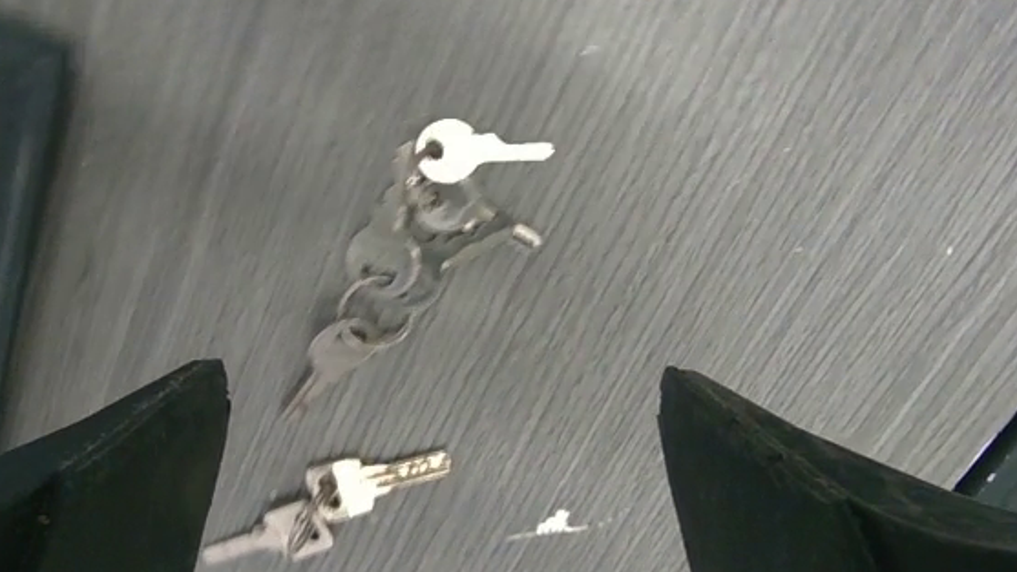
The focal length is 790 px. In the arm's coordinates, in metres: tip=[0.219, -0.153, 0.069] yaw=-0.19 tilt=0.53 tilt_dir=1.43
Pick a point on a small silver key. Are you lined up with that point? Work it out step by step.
Small silver key: at (291, 534)
Going straight down, the gripper lands at: (447, 279)
Error right in the image ≈ -0.046 m
Error up in the image ≈ -0.079 m
Image right, in the arm's axes = (cos(yaw), sin(yaw)) = (cos(-0.19), sin(-0.19)) = (0.982, -0.189)
Image up, in the arm's axes = (-sin(yaw), cos(yaw)) = (0.189, 0.982)
Move = error right × image right + error up × image up = -0.046 × (0.982, -0.189) + (-0.079) × (0.189, 0.982) = (-0.060, -0.069) m
Target = tip + move = (0.219, -0.153) + (-0.060, -0.069) = (0.159, -0.222) m
Distance to move = √((-0.060)² + (-0.069)²) = 0.091 m
Lined up (within 0.02 m)? 0.091 ≥ 0.02, so no
